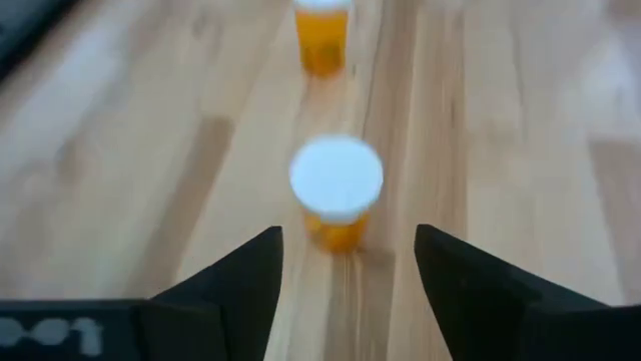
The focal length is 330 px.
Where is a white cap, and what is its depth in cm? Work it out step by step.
Pixel: (337, 166)
Opposite edges: (305, 144), (368, 207)
Apparent span = sqrt((368 - 305)**2 + (207 - 144)**2) = 89 px
Actual span ~ 4.4 cm
Distance = focal length * actual span / apparent span = 330 * 4.4 / 89 = 16.3 cm
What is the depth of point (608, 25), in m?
0.30
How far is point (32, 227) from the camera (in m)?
0.22
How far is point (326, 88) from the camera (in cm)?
27.4
